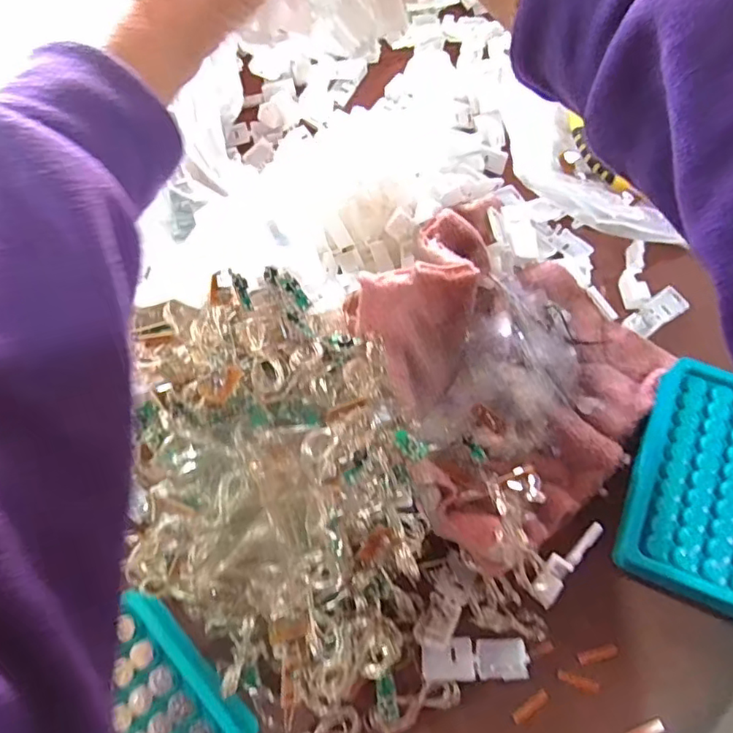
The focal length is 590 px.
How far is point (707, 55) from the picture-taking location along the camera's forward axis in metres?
0.201

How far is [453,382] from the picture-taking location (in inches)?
14.84

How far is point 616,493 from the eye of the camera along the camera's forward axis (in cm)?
37.2

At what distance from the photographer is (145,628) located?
0.293 metres

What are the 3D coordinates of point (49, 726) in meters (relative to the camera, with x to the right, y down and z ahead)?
(-0.073, 0.083, 0.135)

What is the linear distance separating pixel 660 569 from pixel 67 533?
0.976 ft

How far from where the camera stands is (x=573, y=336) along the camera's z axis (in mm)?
404

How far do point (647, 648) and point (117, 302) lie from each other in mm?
330

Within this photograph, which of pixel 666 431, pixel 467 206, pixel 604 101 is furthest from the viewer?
pixel 467 206

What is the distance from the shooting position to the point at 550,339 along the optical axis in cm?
39.1

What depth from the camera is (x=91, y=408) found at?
0.533ft

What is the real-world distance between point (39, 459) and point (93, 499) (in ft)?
0.064

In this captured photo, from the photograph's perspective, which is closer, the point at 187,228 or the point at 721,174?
the point at 721,174

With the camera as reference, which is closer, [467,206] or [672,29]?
[672,29]

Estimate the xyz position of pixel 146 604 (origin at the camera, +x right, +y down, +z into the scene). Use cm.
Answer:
(-11.2, 12.1, 29.7)

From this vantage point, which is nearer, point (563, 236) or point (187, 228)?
point (187, 228)

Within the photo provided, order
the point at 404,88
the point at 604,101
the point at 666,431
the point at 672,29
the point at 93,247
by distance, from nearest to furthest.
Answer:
the point at 93,247, the point at 672,29, the point at 604,101, the point at 666,431, the point at 404,88

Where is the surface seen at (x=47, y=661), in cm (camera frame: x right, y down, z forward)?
(-7.5, 6.9, 13.8)

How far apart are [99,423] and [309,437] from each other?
11.5cm

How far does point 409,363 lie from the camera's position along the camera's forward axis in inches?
13.50

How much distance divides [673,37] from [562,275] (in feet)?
0.702

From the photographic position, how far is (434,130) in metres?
0.489

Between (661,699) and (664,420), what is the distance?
0.154m
